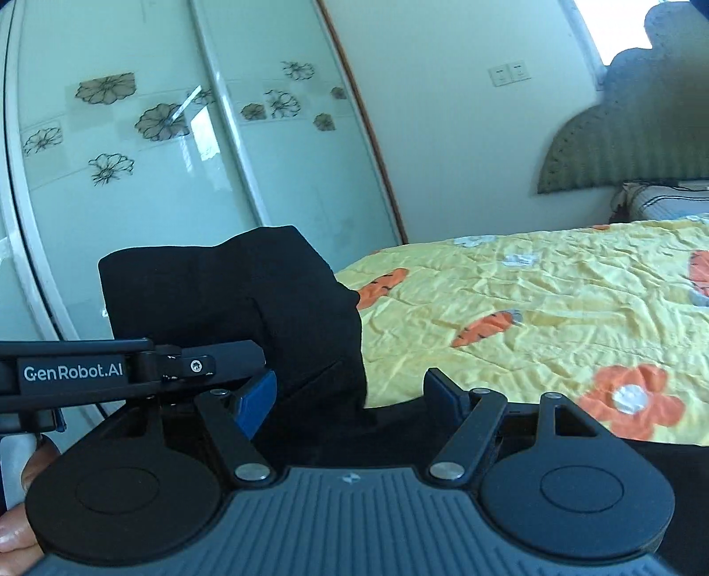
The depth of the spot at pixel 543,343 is 11.8 inches.
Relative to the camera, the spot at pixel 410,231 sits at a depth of 65.6 inches.
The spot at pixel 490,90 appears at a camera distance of 44.0 inches.
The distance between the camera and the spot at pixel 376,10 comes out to 46.3 inches.
